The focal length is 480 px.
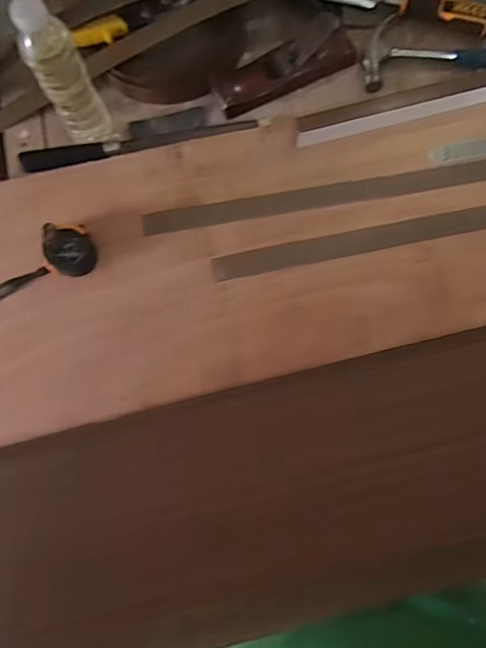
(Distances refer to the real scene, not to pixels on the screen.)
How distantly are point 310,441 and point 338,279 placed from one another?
0.682ft

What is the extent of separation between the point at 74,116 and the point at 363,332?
1.425 ft

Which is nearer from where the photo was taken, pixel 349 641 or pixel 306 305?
pixel 349 641

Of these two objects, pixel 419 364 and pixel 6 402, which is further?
pixel 6 402

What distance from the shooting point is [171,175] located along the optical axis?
0.634 metres

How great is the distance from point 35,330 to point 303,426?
0.349 meters

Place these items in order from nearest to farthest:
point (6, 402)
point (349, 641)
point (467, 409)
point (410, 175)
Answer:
1. point (349, 641)
2. point (467, 409)
3. point (6, 402)
4. point (410, 175)

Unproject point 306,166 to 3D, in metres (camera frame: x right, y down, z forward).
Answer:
(0.082, -0.202, 0.635)

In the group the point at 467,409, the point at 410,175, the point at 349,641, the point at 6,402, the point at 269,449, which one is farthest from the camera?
the point at 410,175

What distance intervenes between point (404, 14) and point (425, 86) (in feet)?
0.364

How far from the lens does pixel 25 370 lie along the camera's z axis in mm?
583

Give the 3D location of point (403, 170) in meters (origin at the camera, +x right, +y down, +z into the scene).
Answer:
(0.210, -0.198, 0.642)

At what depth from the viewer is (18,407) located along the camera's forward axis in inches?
22.59

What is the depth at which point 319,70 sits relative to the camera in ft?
2.173

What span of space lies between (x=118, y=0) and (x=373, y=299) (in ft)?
1.706

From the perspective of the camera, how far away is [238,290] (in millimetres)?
599

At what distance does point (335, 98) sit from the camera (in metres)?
0.652

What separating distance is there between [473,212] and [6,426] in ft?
2.131

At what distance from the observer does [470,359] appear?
46.5 centimetres

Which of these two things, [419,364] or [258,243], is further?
[258,243]

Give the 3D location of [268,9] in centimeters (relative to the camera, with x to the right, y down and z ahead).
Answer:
(3.4, -41.6, 67.4)

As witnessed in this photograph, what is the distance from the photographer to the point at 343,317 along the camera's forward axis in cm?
59.3

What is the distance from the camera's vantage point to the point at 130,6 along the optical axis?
0.648m
